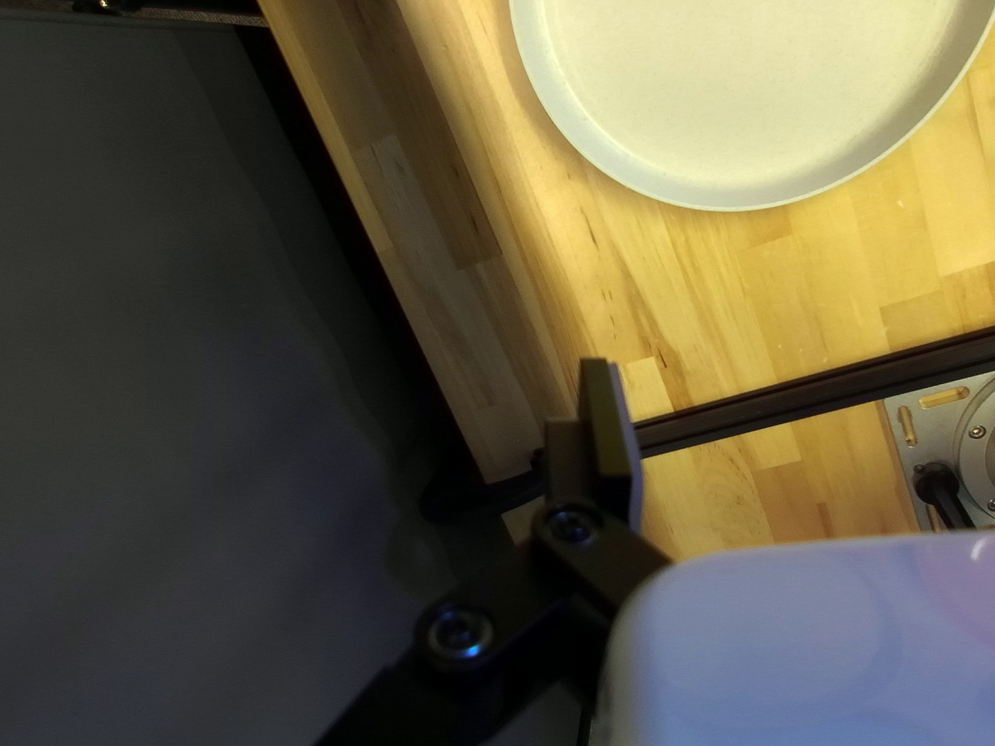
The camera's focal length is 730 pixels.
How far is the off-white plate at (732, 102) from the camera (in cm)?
39.8
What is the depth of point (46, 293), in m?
0.39
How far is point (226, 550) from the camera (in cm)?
44.5
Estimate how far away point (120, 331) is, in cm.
42.2
